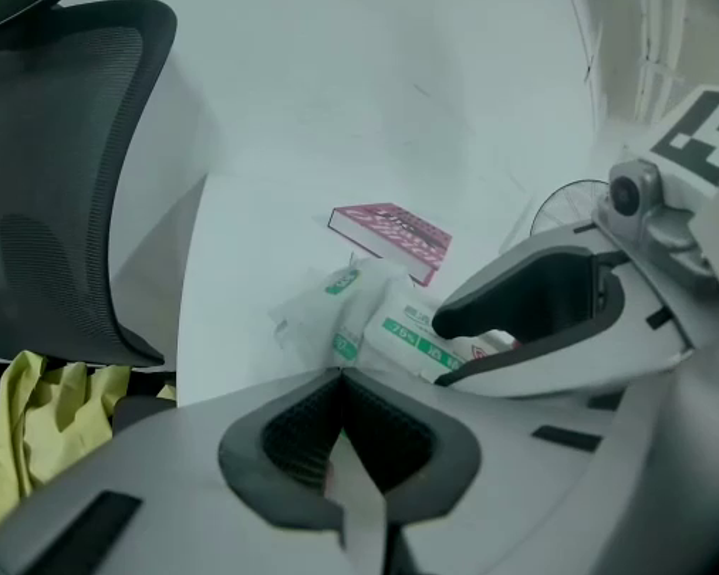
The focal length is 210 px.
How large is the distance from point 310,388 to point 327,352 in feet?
0.120

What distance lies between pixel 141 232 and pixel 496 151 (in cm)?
110.8

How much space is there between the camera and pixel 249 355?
118mm

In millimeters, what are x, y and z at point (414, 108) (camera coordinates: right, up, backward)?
(142, 425, -408)

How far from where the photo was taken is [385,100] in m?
0.366

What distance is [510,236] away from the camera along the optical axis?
123.1 centimetres

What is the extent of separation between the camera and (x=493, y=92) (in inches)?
18.36

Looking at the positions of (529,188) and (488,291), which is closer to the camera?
(488,291)

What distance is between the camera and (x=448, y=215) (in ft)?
2.433

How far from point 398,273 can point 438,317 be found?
54 millimetres

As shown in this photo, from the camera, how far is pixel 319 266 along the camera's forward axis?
220 millimetres

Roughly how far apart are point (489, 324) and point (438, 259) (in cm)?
17.3

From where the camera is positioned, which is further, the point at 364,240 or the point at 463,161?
the point at 463,161

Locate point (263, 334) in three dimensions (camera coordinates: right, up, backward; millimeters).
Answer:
(-63, -32, -134)

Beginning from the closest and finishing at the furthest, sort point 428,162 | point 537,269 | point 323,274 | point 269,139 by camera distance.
point 537,269, point 323,274, point 269,139, point 428,162

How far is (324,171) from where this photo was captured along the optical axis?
0.423 metres

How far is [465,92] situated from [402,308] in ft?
2.218

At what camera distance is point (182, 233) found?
13.64 inches

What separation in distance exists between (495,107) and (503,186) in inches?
15.81

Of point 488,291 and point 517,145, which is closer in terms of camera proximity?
point 488,291

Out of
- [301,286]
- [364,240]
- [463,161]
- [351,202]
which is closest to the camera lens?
[301,286]

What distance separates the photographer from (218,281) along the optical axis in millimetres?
147

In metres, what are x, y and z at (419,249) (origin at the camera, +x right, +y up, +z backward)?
(0.083, 0.051, -0.286)
